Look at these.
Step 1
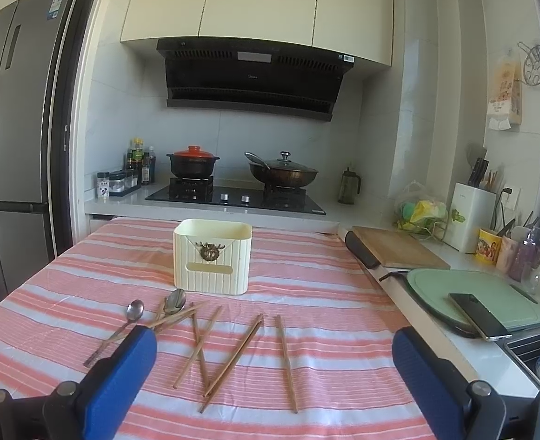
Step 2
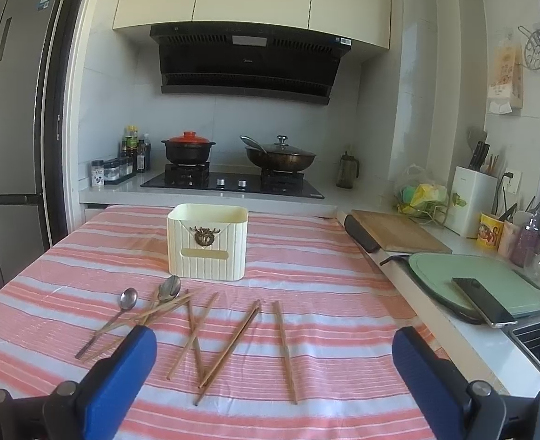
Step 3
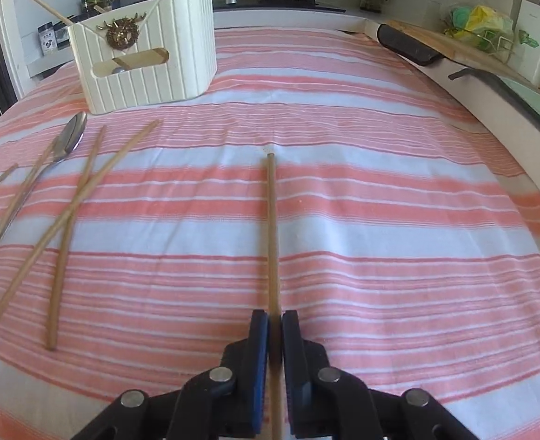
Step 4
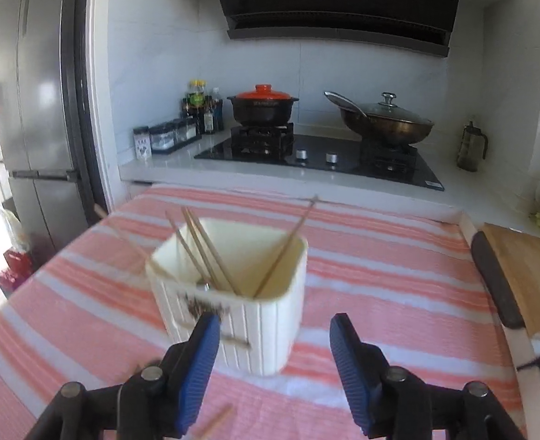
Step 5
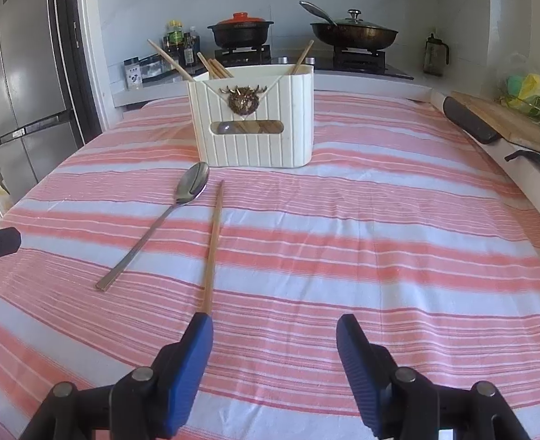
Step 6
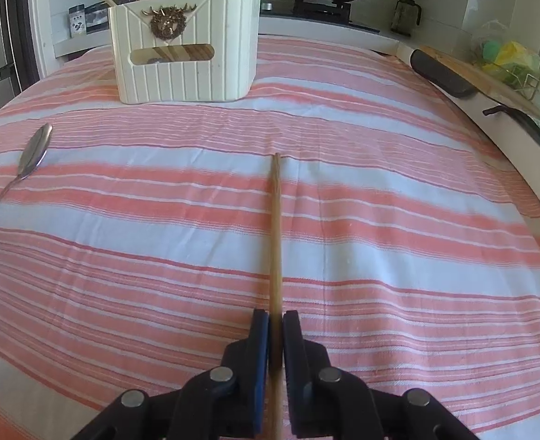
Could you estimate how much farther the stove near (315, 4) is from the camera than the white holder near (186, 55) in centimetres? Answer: 48.0 centimeters
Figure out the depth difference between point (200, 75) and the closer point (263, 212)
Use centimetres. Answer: 9.2 centimeters
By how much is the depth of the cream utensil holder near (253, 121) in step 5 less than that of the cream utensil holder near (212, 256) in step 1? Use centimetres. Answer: 21.7 centimeters
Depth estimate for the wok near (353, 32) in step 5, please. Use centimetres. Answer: 76.3 centimeters
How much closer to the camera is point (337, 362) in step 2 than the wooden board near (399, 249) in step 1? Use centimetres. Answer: 39.0 centimeters
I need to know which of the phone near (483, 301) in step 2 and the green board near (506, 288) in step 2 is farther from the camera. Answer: the green board
